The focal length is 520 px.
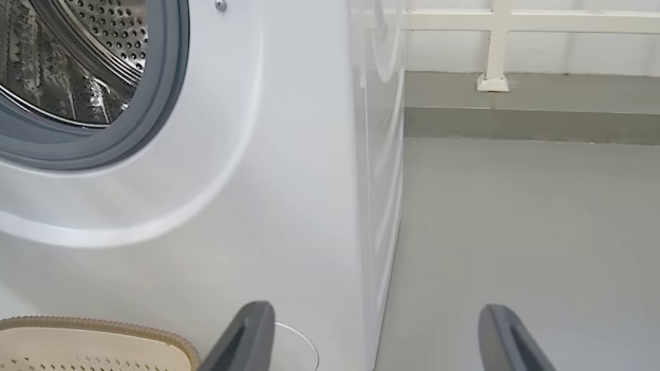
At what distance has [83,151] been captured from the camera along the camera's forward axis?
0.479 m

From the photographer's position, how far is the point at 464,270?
0.765 metres

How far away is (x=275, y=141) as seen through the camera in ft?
1.349

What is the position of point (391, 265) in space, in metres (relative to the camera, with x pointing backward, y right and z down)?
(-0.743, 0.088, 0.116)

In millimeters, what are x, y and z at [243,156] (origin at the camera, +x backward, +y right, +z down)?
(-426, -69, -22)

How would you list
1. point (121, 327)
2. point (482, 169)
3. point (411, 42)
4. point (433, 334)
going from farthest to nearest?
point (411, 42)
point (482, 169)
point (433, 334)
point (121, 327)

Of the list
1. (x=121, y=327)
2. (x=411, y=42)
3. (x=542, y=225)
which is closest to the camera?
(x=121, y=327)

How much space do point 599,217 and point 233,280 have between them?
2.135 ft

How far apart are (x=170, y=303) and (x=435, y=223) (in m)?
0.485

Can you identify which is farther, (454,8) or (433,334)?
(454,8)

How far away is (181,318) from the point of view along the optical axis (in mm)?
548

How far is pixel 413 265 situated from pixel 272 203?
1.296ft

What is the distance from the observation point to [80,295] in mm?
561

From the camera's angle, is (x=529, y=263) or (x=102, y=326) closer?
(x=102, y=326)

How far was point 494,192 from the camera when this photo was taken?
0.948m

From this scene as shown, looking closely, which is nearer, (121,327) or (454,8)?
(121,327)

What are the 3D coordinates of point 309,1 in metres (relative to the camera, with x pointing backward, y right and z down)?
(-0.352, -0.013, -0.119)

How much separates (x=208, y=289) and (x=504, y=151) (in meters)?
0.773

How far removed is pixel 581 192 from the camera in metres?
0.927

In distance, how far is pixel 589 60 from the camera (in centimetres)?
121.3

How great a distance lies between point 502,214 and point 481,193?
0.245 feet

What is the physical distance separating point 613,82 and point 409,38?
19.24 inches

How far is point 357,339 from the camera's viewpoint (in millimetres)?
512
